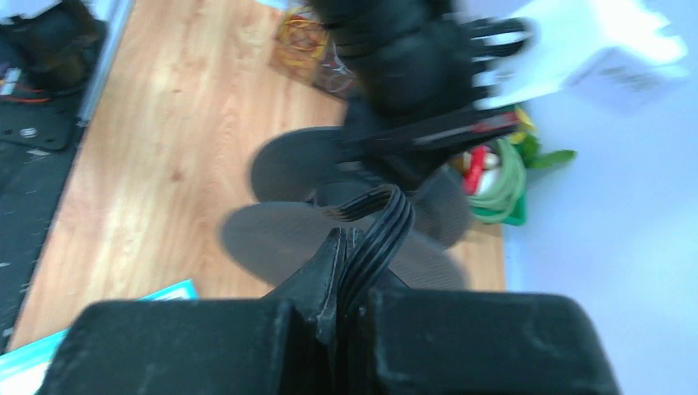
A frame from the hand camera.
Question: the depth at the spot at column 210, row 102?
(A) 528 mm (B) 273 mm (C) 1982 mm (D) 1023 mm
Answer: (A) 528 mm

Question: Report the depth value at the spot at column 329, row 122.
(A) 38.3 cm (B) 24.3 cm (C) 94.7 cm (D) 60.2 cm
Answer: (D) 60.2 cm

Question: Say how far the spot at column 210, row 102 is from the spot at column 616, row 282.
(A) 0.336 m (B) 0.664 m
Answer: (B) 0.664 m

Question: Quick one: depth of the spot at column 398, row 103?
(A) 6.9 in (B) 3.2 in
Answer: (A) 6.9 in

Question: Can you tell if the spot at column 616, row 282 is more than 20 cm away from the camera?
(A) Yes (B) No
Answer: (A) Yes

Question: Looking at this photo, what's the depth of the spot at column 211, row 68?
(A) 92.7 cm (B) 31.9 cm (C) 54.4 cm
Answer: (C) 54.4 cm

